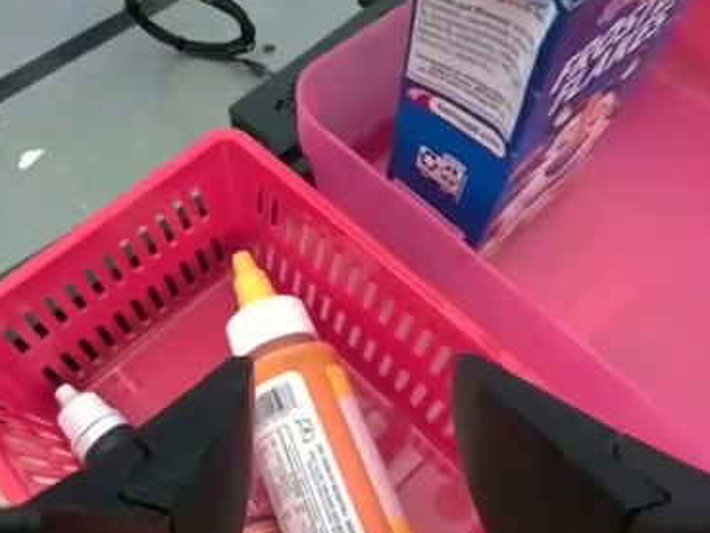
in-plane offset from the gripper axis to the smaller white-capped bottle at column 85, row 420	Left 7.4 cm, down 5.5 cm.
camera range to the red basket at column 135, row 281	20.4 cm.
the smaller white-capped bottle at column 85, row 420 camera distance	19.2 cm.
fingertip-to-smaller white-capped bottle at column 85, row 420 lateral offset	Left 7.4 cm.
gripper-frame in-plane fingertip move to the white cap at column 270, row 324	Left 1.7 cm, down 2.6 cm.
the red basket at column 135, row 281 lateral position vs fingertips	Left 6.2 cm.
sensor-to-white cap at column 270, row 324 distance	19.0 cm.
